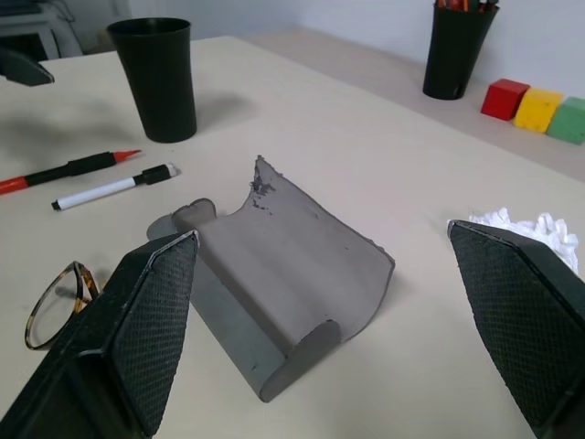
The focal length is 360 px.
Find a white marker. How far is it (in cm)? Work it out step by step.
Pixel: (157, 174)
Opposite edges: (54, 208), (175, 168)
Size in pixels = √((175 - 54)² + (208 - 168)²) = 127 px
Actual size ≈ 11.1 cm
Distance from the camera = focal length × actual size / size in pixels = 360 × 11.1 / 127 = 31.5 cm
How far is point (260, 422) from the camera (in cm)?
18.3
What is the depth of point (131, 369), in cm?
6.1
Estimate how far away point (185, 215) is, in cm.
27.7
